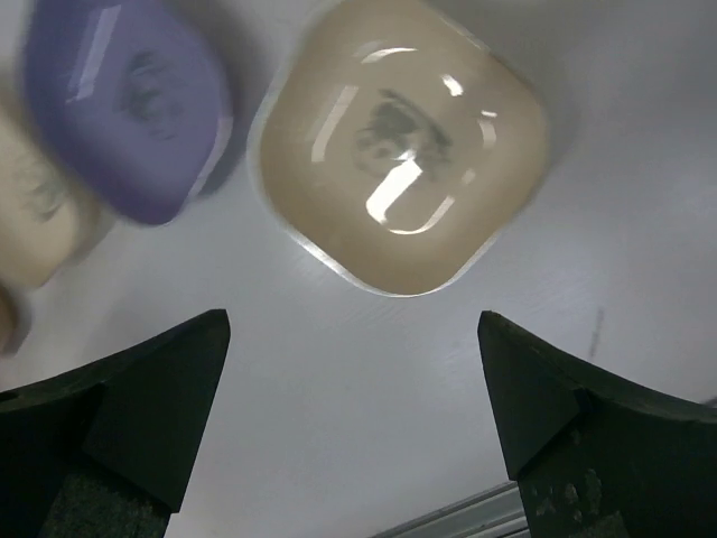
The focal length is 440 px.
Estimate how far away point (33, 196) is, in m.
0.37
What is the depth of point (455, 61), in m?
0.23
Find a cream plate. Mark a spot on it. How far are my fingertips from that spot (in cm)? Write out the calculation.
Where the fingertips would meet: pixel (351, 322), depth: about 14.9 cm
Cream plate: pixel (401, 146), depth: about 26.1 cm
Forward = object depth - fingertip depth = 26.1 - 14.9 = 11.2 cm
Right of the fingertips: about 2.6 cm
Down from the fingertips: about -9.0 cm
Distance = sqrt(forward^2 + right^2 + down^2) = sqrt(11.2^2 + 2.6^2 + (-9.0)^2) = 14.6 cm
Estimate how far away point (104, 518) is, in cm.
8.3
